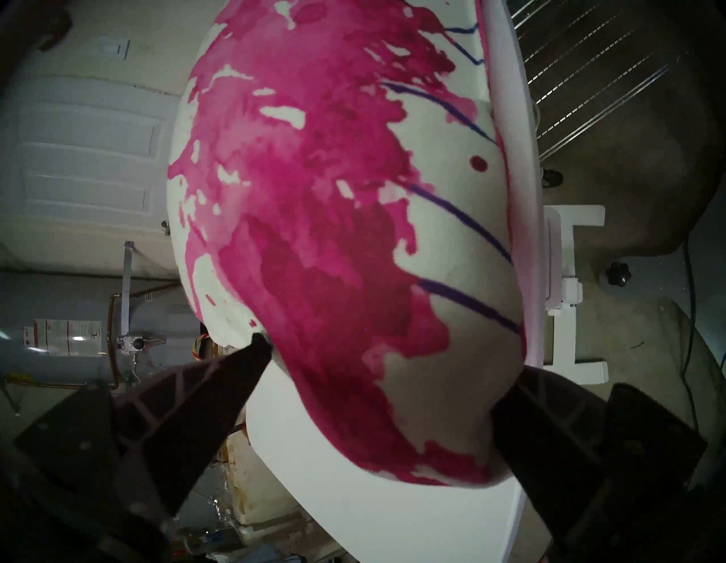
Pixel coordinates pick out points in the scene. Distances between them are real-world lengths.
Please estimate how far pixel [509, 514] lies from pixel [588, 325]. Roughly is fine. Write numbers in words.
seventy-seven centimetres
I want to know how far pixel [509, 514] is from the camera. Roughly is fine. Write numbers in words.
fifteen centimetres
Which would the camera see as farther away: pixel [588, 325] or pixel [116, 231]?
pixel [116, 231]
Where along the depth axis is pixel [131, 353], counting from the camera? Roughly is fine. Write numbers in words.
one hundred twenty-five centimetres
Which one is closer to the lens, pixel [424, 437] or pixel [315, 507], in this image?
pixel [424, 437]
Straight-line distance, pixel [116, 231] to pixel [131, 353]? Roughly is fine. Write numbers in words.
sixty-two centimetres
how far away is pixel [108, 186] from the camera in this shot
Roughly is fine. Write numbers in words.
ninety-nine centimetres
